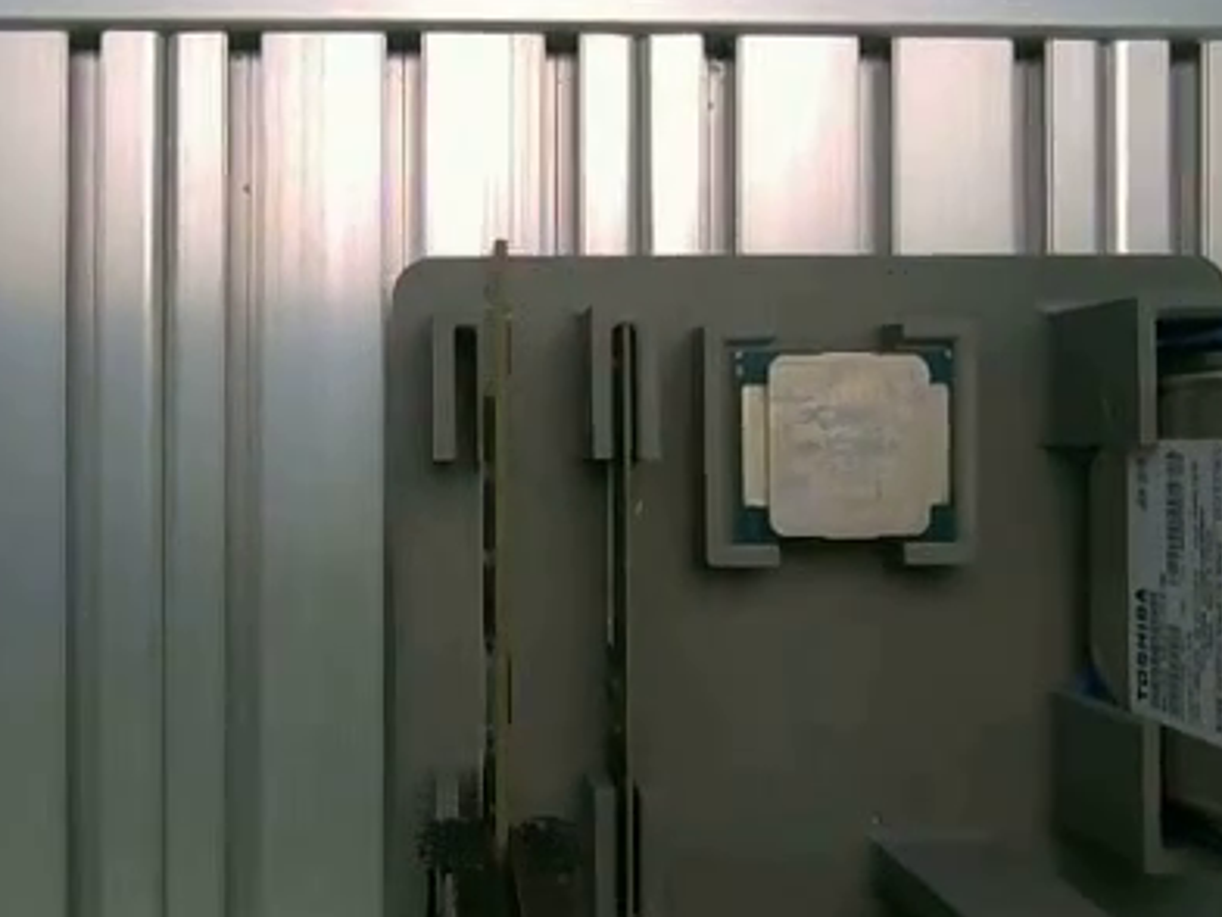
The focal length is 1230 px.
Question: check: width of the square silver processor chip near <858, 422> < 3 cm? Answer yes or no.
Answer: No

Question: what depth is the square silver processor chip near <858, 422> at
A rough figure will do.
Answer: Roughly 29 cm

